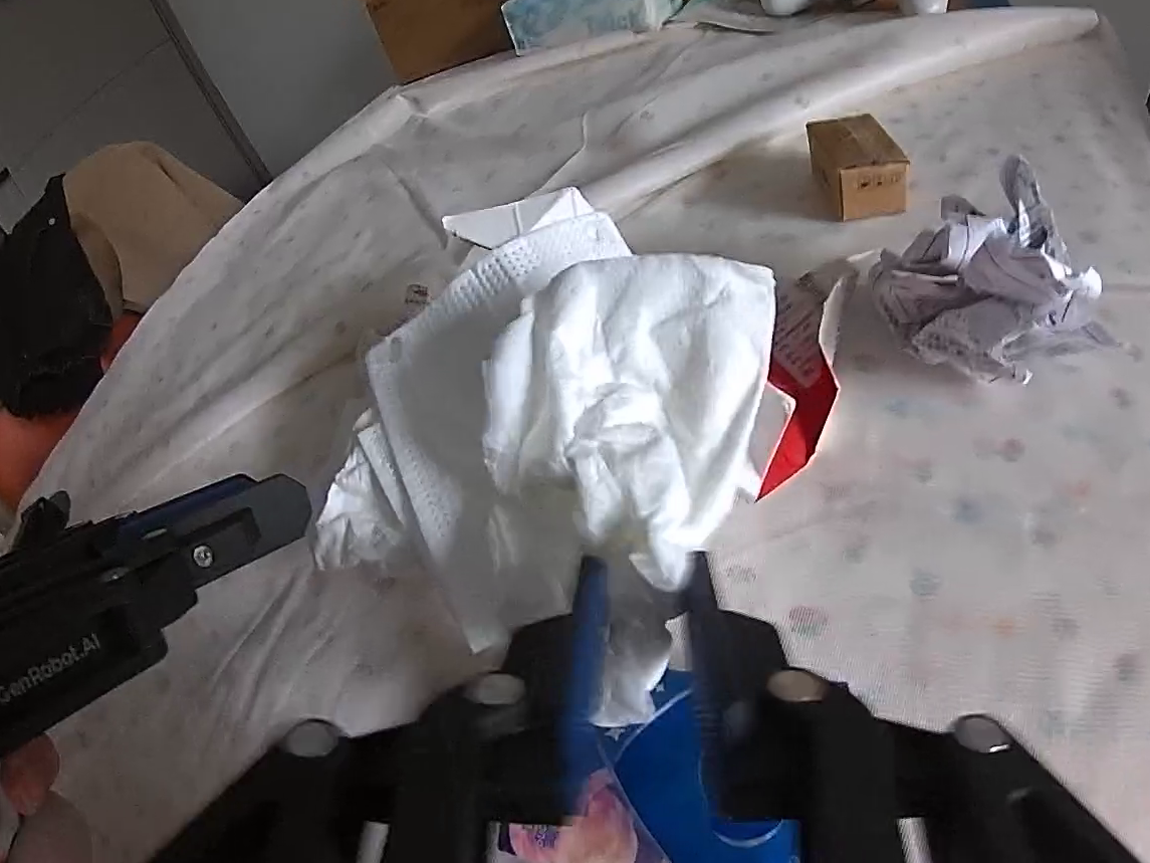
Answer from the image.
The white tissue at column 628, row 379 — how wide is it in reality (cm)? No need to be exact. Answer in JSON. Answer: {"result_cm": 6}
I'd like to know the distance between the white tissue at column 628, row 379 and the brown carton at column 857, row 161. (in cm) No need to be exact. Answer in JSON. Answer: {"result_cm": 15}
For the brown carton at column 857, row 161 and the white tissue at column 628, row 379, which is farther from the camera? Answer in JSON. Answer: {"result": "brown carton"}
